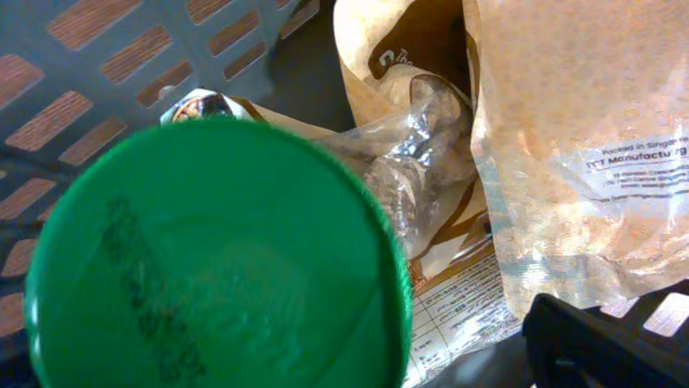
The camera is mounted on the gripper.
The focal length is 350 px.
range offset pixel (367, 74) behind pixel (81, 92) (centimeters) = 5
direct distance pixel (194, 49)–pixel (331, 57) (centimeters) = 7
depth at pixel (28, 167) (centimeters) = 13
farther object (pixel (341, 111) | pixel (194, 49)) = pixel (341, 111)
camera-to-pixel (353, 148) distance (centimeters) = 15
estimated 3D distance, pixel (367, 74) to pixel (353, 148) (centimeters) = 4
pixel (331, 57) depth (centimeters) = 19
